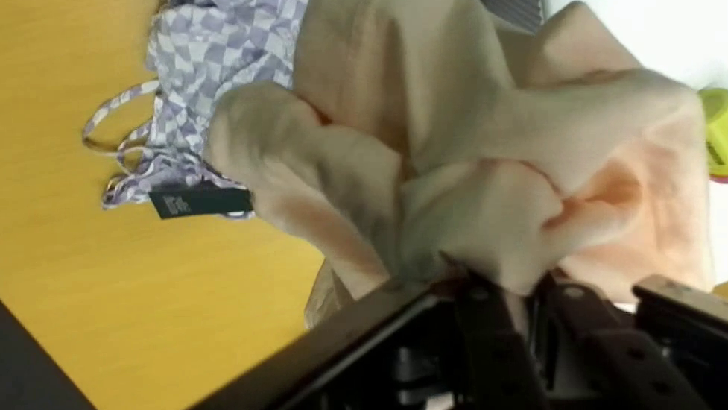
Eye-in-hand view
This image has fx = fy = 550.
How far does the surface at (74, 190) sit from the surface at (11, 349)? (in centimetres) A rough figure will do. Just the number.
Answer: 129
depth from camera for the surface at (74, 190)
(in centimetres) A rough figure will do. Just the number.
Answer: 53
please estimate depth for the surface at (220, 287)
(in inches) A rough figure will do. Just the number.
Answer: 24
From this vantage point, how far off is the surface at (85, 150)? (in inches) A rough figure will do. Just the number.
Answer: 20
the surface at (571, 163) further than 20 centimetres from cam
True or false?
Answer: false
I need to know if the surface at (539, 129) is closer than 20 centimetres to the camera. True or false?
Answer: true
